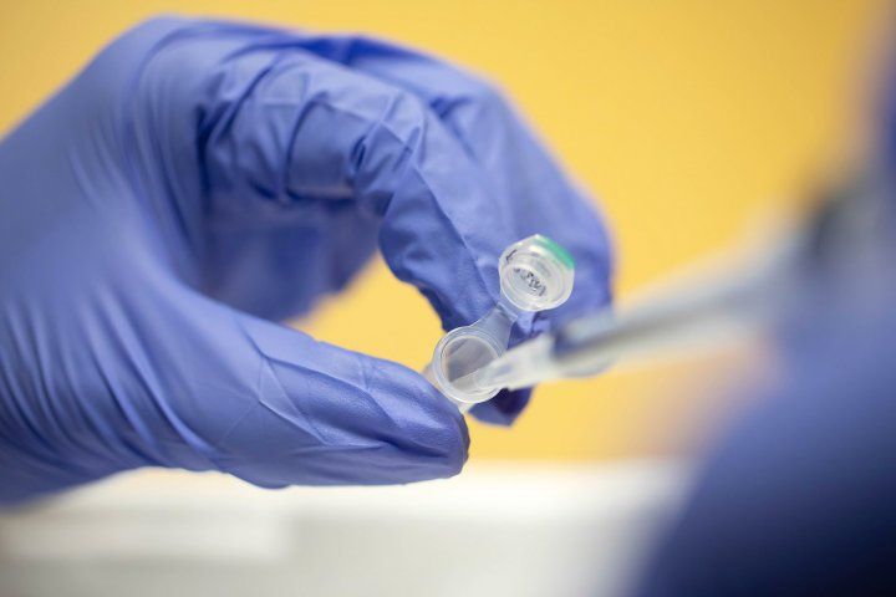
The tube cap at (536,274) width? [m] 0.014 m.
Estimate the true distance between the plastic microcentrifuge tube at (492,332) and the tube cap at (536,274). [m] 0.021 m.
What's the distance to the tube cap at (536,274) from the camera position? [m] 0.219 m.
